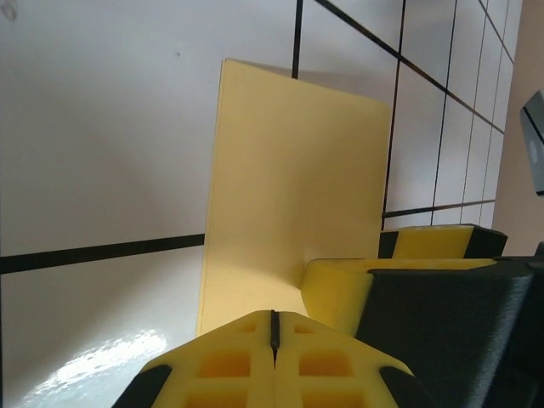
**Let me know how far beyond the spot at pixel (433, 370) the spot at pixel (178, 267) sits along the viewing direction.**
22 mm.

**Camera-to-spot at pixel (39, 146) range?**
77 mm.

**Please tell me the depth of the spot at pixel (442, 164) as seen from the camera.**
297 mm.

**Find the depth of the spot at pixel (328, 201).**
139 mm.

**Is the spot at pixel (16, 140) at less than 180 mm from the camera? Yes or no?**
Yes.

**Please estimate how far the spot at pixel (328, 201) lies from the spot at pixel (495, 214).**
540 mm.

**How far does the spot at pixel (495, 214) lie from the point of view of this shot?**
552 mm.

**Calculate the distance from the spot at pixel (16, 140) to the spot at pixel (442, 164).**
307 mm.

